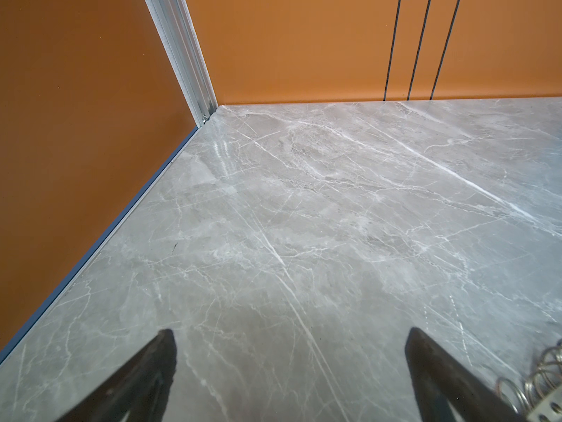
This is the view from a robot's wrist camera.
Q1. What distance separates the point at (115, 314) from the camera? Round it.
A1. roughly 8 in

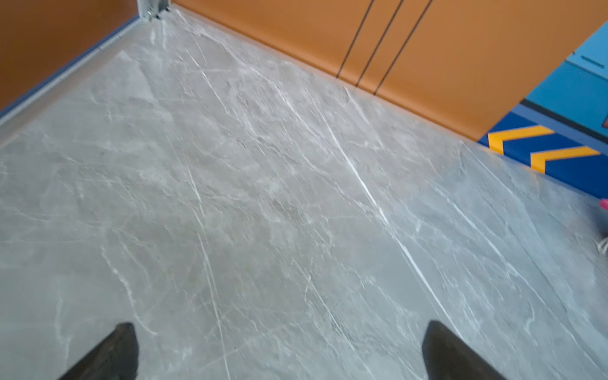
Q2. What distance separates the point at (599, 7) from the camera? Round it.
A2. roughly 15 in

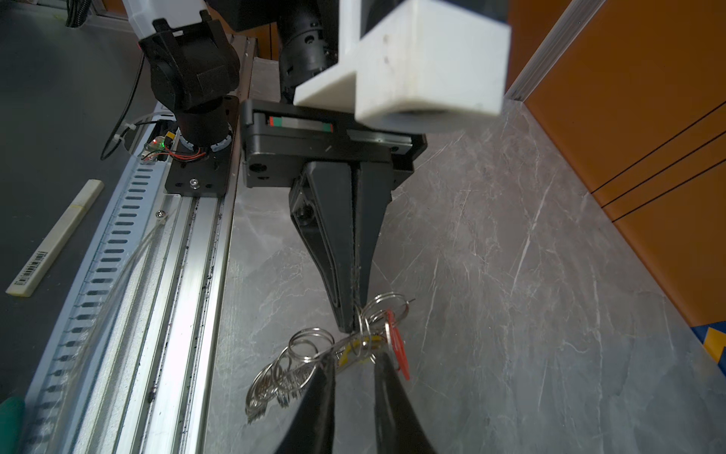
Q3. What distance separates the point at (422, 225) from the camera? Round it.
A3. roughly 16 in

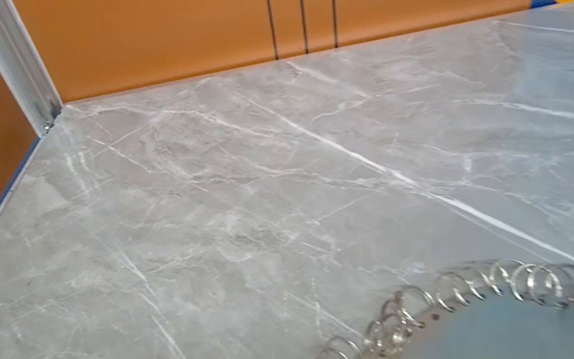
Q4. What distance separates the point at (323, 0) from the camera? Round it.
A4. roughly 21 in

